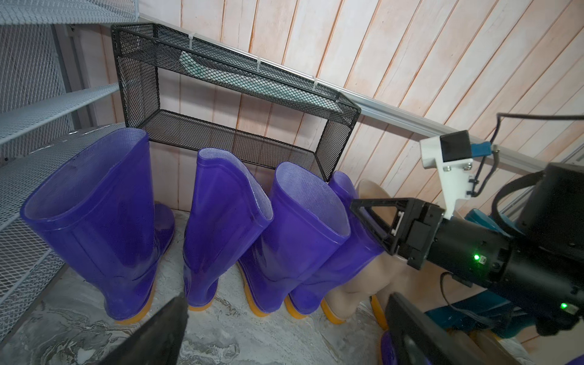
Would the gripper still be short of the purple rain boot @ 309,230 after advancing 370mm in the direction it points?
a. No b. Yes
a

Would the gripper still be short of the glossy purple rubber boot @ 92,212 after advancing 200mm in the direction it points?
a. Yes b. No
b

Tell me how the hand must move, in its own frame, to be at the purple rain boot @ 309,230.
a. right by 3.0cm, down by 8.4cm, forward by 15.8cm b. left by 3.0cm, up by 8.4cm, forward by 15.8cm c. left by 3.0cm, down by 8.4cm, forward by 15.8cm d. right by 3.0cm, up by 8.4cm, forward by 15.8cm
a

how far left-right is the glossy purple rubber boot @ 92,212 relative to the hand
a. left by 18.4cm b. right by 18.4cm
a

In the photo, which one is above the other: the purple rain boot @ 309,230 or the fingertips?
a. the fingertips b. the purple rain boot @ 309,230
b

